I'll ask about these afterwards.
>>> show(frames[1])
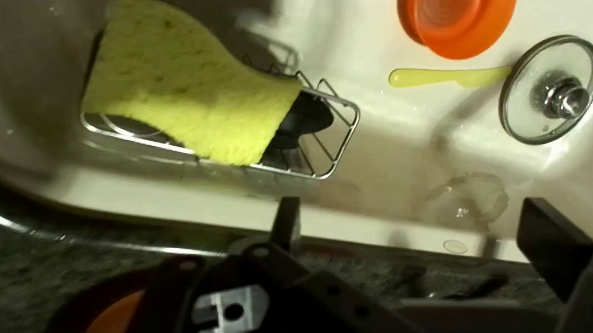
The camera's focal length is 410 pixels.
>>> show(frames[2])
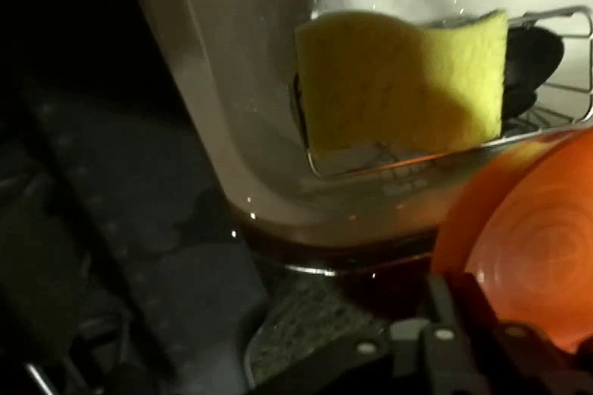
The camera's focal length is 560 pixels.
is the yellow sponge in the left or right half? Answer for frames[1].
left

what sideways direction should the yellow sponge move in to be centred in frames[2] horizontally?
left

